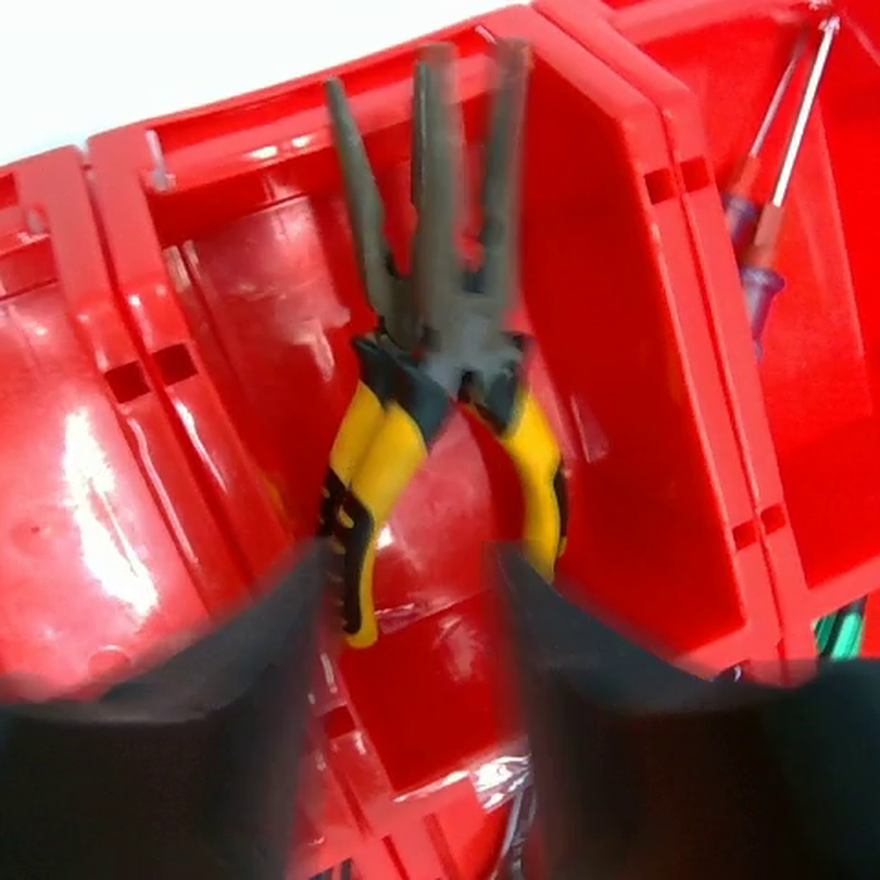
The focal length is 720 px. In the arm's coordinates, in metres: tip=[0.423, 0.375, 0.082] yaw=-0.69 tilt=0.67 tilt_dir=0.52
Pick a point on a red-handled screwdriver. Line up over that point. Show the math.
Red-handled screwdriver: pixel (769, 233)
Where the gripper would land: (366, 499)
Offset right in the picture ≈ 0.145 m
Offset up in the picture ≈ 0.071 m
Picture right, in the arm's axes = (cos(yaw), sin(yaw)) = (cos(-0.69), sin(-0.69)) = (0.771, -0.637)
Picture up, in the arm's axes = (-sin(yaw), cos(yaw)) = (0.637, 0.771)
Move = offset right × picture right + offset up × picture up = 0.145 × (0.771, -0.637) + 0.071 × (0.637, 0.771) = (0.157, -0.038) m
Target = tip + move = (0.423, 0.375) + (0.157, -0.038) = (0.580, 0.337) m
Length of the move = √(0.157² + (-0.038)²) = 0.162 m
Lined up before the move (within 0.02 m)? 0.162 ≥ 0.02, so no
